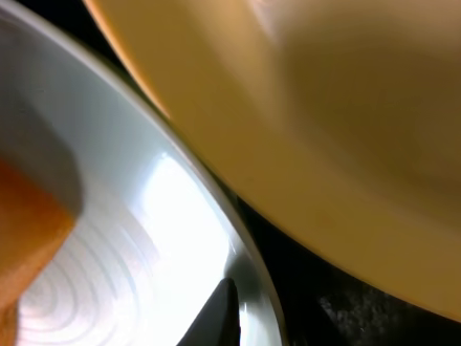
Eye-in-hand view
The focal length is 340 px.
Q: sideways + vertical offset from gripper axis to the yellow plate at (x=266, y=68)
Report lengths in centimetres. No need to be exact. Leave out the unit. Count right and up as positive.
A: [0, 6]
